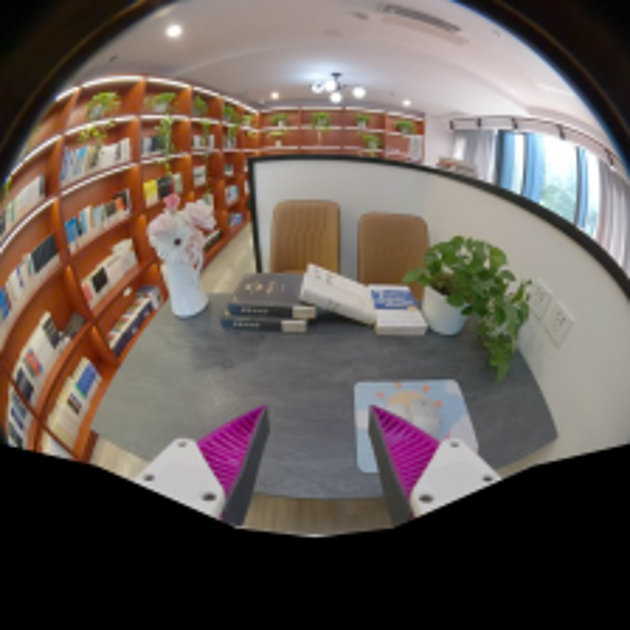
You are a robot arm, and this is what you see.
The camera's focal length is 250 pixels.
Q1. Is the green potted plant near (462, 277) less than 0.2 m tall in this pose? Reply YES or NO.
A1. NO

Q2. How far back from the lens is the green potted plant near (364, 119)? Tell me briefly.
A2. It's 3.364 m away.

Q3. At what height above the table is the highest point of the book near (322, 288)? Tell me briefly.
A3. Its top is 0.110 m up.

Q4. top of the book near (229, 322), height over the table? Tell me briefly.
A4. Its top is 0.033 m up.

